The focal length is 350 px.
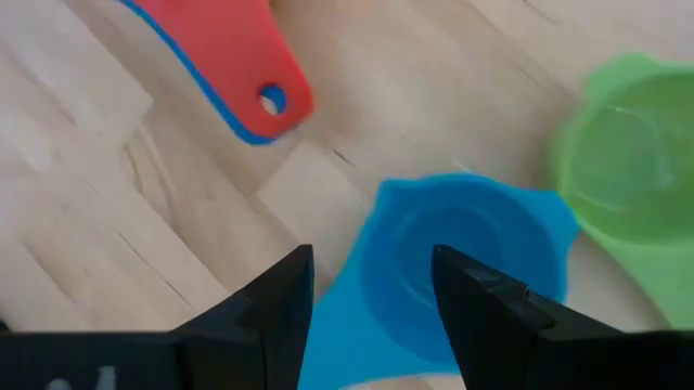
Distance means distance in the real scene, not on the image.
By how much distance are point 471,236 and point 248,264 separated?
0.113 meters

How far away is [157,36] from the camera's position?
184 millimetres

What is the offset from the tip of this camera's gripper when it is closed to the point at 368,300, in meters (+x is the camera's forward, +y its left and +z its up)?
(0.015, 0.002, -0.018)

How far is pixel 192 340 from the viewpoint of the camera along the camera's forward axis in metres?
0.037

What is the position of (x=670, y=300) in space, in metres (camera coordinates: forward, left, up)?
(0.127, -0.119, -0.037)

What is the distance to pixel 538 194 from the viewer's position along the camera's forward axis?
102 mm

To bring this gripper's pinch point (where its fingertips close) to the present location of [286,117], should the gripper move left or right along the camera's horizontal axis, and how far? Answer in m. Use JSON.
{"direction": "left", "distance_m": 0.030}

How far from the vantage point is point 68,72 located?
200 mm

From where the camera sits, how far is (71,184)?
0.207 meters

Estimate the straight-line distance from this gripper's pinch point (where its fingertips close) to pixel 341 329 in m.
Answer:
0.036

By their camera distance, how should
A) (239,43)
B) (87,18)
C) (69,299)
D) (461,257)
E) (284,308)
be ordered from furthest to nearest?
1. (69,299)
2. (87,18)
3. (239,43)
4. (461,257)
5. (284,308)

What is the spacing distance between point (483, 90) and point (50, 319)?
0.928ft

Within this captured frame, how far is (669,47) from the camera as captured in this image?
0.131 meters

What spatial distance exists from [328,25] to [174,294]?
0.164m

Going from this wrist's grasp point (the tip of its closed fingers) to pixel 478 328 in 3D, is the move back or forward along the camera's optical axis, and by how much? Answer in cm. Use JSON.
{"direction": "back", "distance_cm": 3.2}

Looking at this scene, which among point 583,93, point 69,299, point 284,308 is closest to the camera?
point 284,308

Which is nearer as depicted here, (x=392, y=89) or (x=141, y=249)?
(x=392, y=89)

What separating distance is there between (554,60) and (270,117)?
11.6cm

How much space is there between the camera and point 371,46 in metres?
0.158

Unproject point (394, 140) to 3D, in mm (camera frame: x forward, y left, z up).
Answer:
(159, -23, 26)

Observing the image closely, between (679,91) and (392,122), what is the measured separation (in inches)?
3.80

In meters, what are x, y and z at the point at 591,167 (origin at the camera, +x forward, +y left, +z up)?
(0.127, -0.091, 0.011)

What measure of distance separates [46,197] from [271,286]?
0.710ft

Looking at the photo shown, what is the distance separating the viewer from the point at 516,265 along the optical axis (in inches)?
4.49

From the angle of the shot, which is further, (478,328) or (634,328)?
(634,328)

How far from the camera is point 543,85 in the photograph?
14.3cm

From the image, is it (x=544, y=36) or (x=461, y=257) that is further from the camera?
(x=544, y=36)
